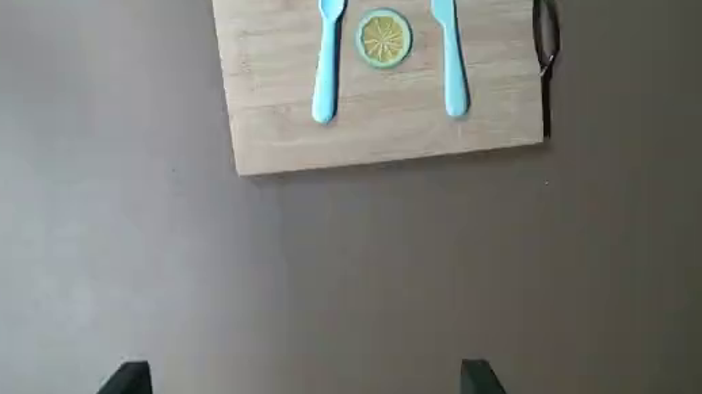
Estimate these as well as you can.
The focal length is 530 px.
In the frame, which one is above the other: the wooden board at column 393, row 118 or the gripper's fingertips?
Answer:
the wooden board at column 393, row 118
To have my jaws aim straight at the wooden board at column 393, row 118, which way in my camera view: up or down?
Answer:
up
